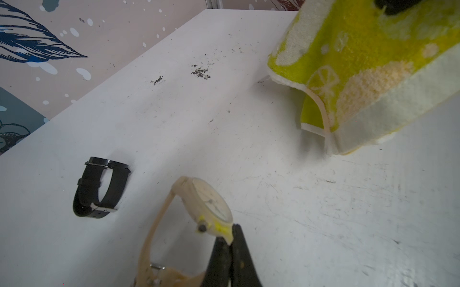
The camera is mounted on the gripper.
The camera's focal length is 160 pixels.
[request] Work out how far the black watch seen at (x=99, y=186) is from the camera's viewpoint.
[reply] ~207 millimeters
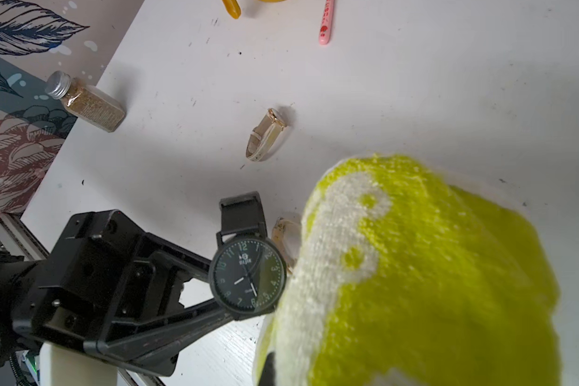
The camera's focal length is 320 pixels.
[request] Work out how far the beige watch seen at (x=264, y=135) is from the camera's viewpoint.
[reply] ~454 millimeters
